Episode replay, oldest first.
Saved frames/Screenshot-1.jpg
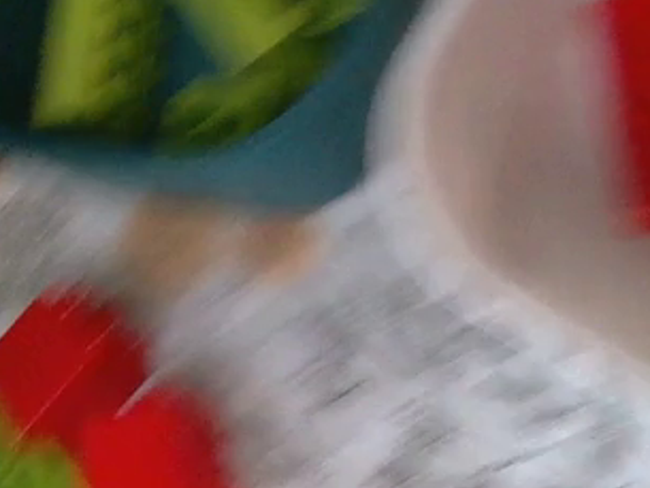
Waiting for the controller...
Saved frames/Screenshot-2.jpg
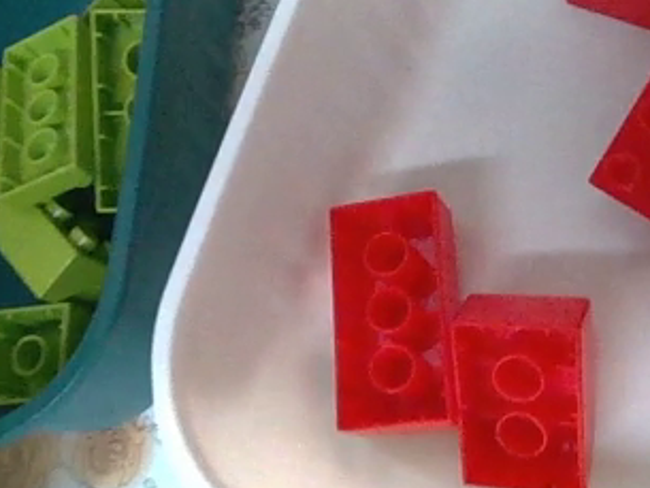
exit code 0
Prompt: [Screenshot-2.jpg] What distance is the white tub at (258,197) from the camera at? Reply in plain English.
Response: About 220 millimeters from the camera.

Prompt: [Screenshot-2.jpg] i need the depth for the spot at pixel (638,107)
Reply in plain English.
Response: 211 millimeters or so.

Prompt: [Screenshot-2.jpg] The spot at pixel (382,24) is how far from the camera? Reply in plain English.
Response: Approximately 250 millimeters.

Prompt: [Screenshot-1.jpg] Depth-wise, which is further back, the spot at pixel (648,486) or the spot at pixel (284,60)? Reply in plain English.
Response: That would be the spot at pixel (284,60).

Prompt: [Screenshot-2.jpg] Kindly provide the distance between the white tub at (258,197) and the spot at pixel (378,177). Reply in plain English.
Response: My estimate is 51 millimeters.

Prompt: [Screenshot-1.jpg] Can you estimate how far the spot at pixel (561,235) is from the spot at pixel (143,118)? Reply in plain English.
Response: 150 millimeters or so.

